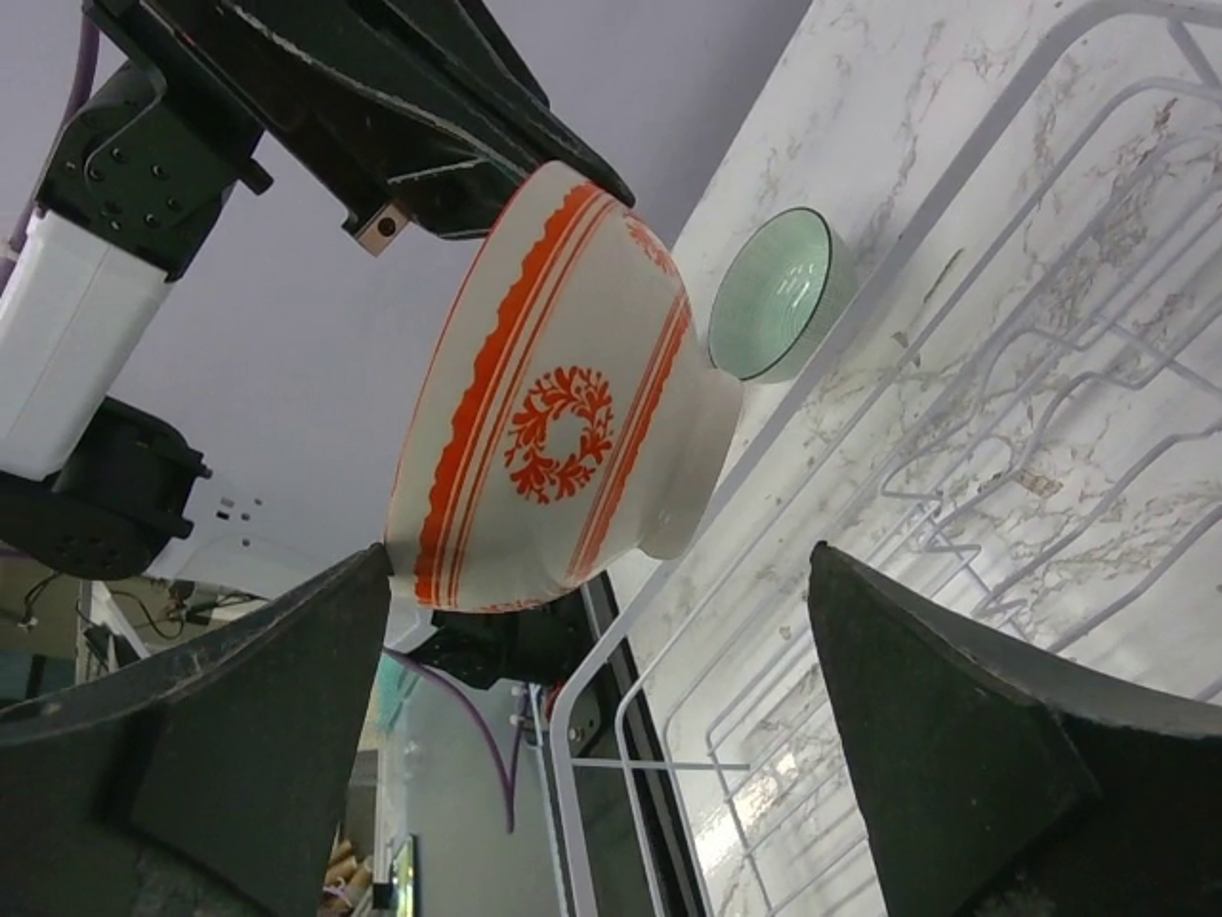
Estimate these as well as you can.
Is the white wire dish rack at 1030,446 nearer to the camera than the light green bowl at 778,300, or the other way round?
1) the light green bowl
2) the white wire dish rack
2) the white wire dish rack
